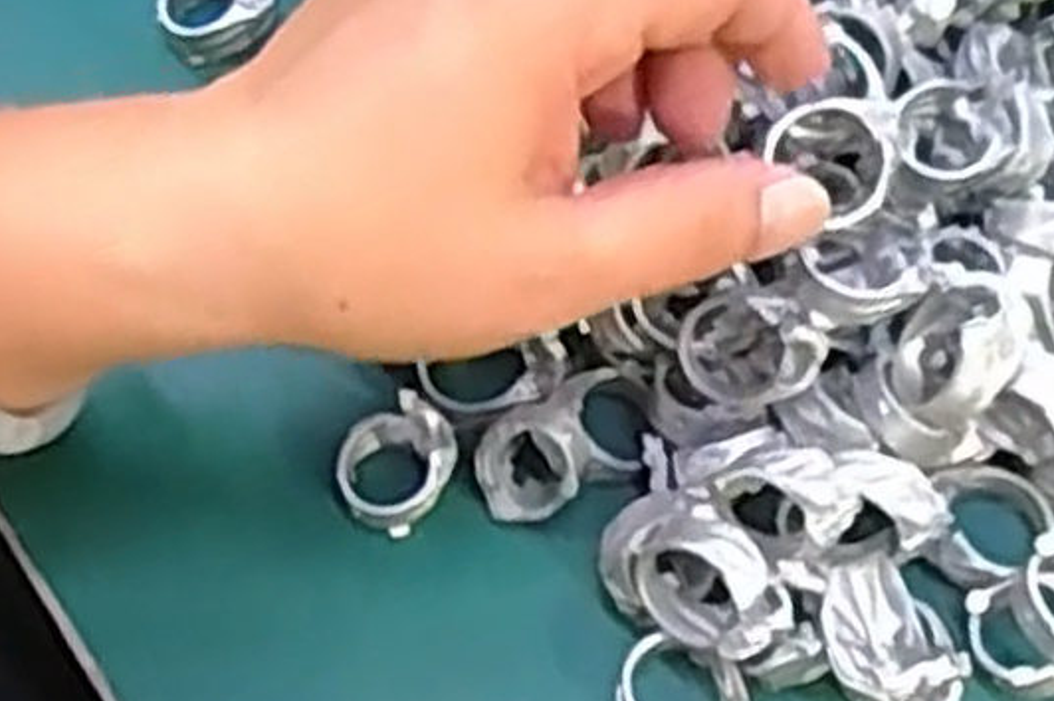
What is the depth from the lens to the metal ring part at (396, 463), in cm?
33.1
